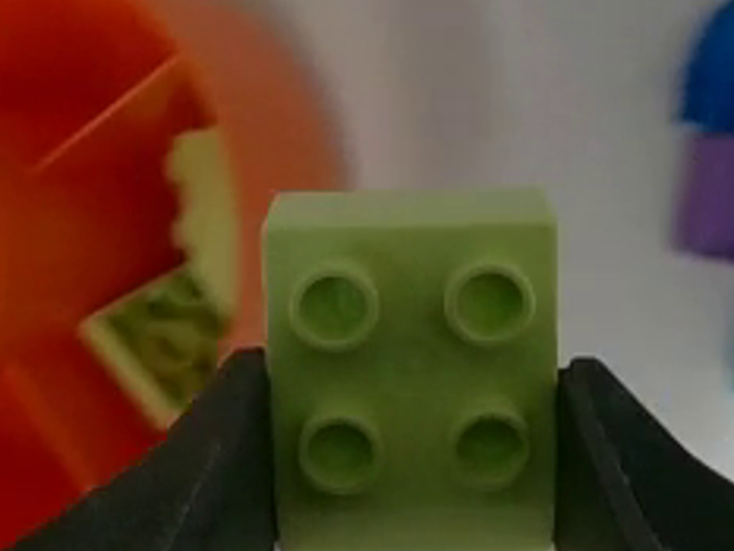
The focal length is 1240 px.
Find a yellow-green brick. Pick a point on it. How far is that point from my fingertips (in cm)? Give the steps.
Where the fingertips would meet: at (418, 384), depth ≈ 14.9 cm
Yellow-green brick: at (407, 300), depth ≈ 13.2 cm
Forward = object depth - fingertip depth = 13.2 - 14.9 = -1.7 cm
Right of the fingertips ≈ -0.1 cm
Down from the fingertips ≈ -1.1 cm
Total distance = sqrt(forward^2 + right^2 + down^2) = sqrt((-1.7)^2 + (-0.1)^2 + (-1.1)^2) = 2.0 cm
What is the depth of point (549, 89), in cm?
33.4
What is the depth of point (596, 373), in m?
0.137
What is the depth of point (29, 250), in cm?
25.6
